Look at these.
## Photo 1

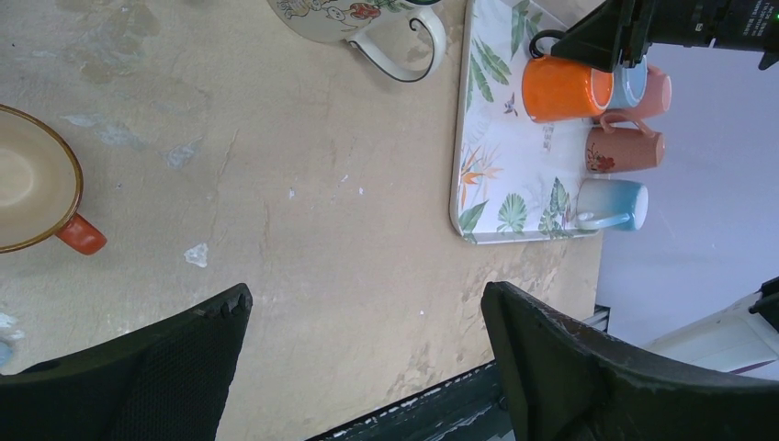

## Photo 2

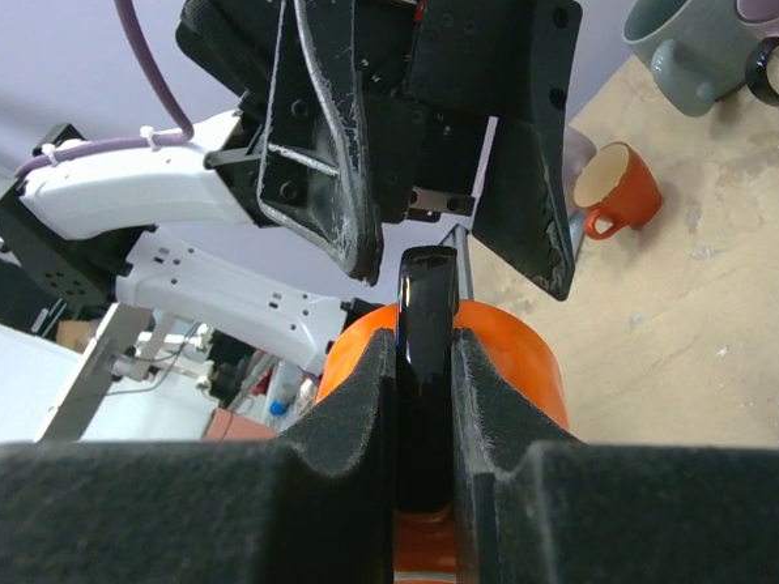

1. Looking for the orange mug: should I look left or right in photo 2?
right
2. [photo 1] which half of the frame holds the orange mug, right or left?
right
